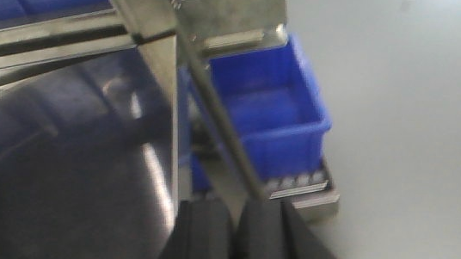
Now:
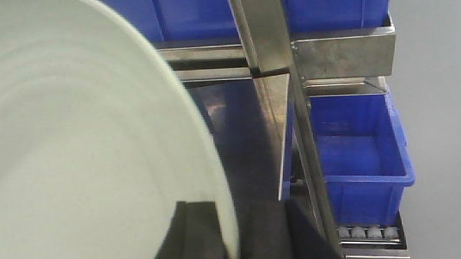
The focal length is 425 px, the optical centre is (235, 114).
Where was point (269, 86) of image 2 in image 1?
[155, 52]
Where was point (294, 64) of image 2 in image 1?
[180, 25]
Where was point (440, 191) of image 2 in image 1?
[358, 128]
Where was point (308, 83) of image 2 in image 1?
[203, 43]
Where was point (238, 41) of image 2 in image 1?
[112, 6]
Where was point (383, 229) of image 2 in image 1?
[310, 174]
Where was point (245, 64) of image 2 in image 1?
[124, 32]
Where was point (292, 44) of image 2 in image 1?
[173, 3]
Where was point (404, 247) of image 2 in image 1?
[333, 187]
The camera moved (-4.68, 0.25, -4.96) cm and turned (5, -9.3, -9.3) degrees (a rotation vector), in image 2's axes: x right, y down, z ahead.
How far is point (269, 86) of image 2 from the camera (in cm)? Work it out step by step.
Match in image 1: (155, 52)
Lens distortion: small
With the camera's turn undone = (155, 52) rotated by (-5, 9.3, 9.3) degrees = (233, 84)
Disparity in x = 233 - 269 = -36 px
Pixels from centre = 233 - 235 = -2 px
Depth = (focal length * move right - pixels from centre * move ahead) / disparity = (425 * (-4.68) - (-2) * (-4.96)) / (-36) = (-1989 - 9.92) / (-36) = -1998.92 / (-36) = 55.5 cm
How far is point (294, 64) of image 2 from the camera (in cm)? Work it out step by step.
Match in image 1: (180, 25)
Lens distortion: small
With the camera's turn undone = (180, 25) rotated by (-5, 9.3, 9.3) degrees = (261, 61)
Disparity in x = 261 - 294 = -33 px
Pixels from centre = 261 - 235 = 26 px
Depth = (focal length * move right - pixels from centre * move ahead) / disparity = (425 * (-4.68) - 26 * (-4.96)) / (-33) = (-1989 - (-128.96)) / (-33) = -1860.04 / (-33) = 56.4 cm
